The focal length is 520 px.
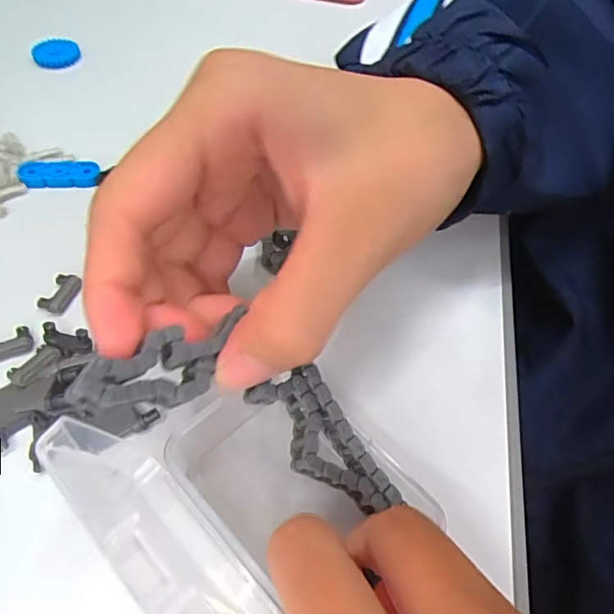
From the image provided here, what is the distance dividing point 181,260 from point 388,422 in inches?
3.75

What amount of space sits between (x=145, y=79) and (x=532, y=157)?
0.449 metres

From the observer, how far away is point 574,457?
0.299 metres

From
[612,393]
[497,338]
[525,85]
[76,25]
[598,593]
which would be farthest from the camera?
[76,25]

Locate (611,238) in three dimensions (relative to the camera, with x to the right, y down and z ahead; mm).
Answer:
(156, -35, 268)

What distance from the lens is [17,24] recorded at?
0.472m

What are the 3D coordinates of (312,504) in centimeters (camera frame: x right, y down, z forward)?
(0.2, 6.5, 17.3)

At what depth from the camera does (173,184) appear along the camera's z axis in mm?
134

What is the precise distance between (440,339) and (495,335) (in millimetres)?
26

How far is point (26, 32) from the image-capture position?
0.479 m

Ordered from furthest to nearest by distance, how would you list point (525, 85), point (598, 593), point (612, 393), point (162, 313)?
point (612, 393) > point (598, 593) > point (525, 85) > point (162, 313)

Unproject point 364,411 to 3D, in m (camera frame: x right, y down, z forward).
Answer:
(0.022, 0.039, 0.195)

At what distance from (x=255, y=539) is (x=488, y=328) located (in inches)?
5.02

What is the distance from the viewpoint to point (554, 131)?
190mm

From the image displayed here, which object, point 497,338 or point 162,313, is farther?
point 497,338

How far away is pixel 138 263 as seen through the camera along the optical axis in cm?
14.0

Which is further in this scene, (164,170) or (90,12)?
(90,12)

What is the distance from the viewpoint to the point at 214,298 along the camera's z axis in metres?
0.170

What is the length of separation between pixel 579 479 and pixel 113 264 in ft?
0.920

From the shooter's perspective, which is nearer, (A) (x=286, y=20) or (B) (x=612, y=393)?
(B) (x=612, y=393)

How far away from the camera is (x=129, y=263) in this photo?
0.452 feet

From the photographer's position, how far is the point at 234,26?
0.439 meters

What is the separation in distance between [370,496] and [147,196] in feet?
0.354
